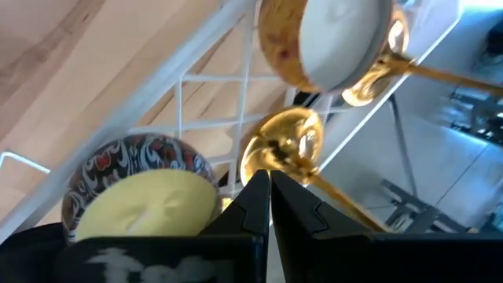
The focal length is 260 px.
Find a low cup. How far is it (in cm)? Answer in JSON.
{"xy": [145, 192], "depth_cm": 8.7}
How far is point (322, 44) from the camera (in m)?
0.117
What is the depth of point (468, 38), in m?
2.210
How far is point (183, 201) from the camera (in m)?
0.091
